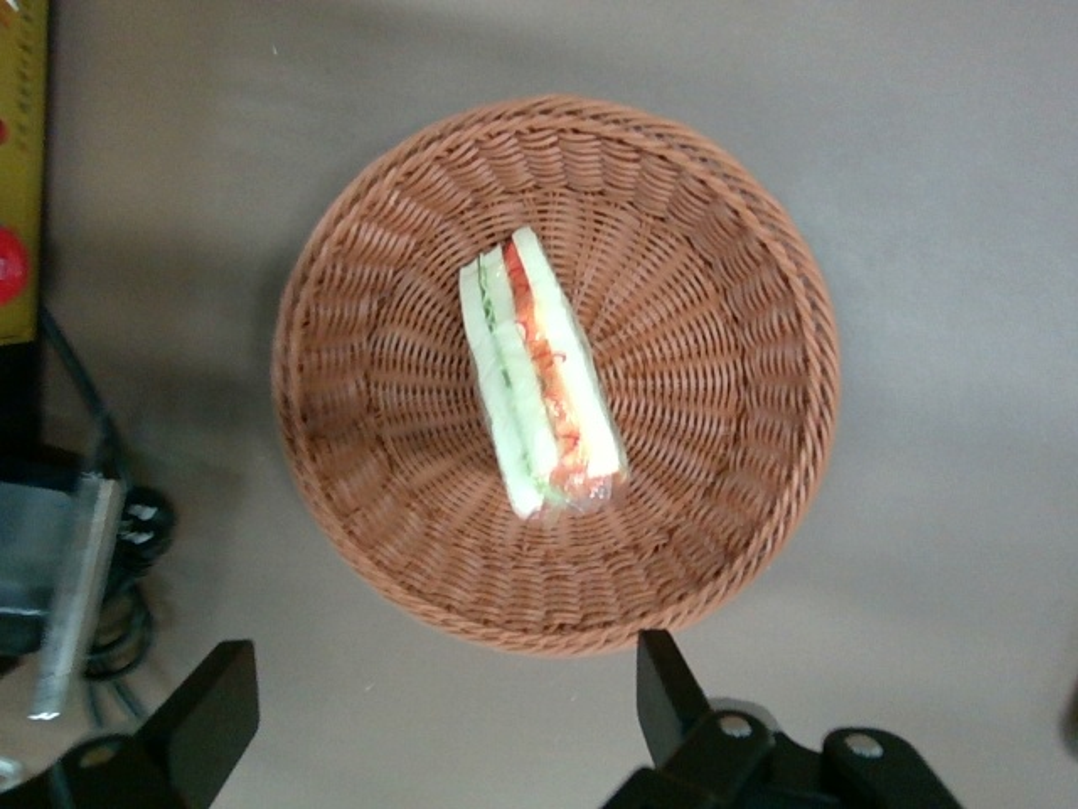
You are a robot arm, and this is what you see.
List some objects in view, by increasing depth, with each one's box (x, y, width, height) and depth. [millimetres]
1. wrapped sandwich: [460, 228, 167, 291]; 276 mm
2. brown wicker basket: [273, 96, 566, 558]; 363 mm

